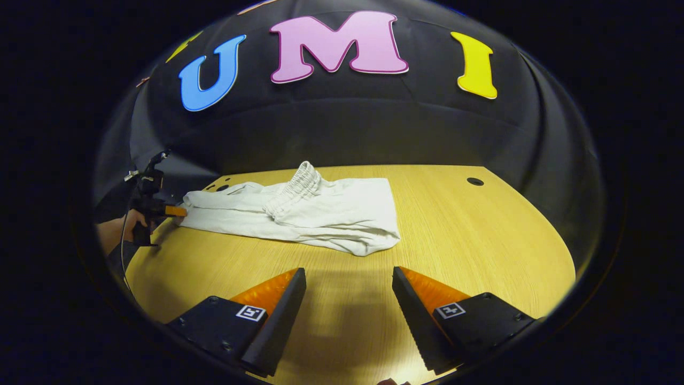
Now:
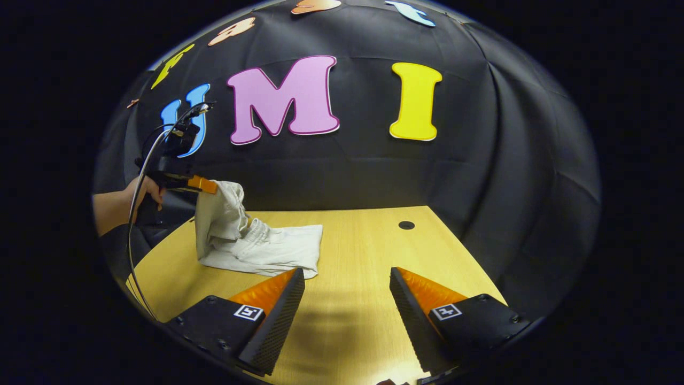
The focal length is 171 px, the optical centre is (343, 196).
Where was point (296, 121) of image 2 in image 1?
[359, 59]
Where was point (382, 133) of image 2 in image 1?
[451, 83]
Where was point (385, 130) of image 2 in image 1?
[453, 81]
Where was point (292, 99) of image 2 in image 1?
[353, 40]
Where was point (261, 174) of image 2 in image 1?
[307, 117]
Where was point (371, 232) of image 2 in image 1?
[445, 187]
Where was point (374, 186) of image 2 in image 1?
[440, 139]
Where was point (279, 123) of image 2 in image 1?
[337, 60]
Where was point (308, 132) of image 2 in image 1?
[373, 70]
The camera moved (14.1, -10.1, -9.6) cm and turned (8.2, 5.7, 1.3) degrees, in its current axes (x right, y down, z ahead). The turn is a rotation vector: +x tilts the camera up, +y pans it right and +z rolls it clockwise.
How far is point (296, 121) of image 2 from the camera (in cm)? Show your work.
Same point in image 1: (359, 59)
Lens distortion: too large to triangulate
Estimated depth ≈ 45.8 cm
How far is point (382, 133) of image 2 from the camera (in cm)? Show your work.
Same point in image 1: (451, 83)
Lens distortion: too large to triangulate
Estimated depth ≈ 47.8 cm
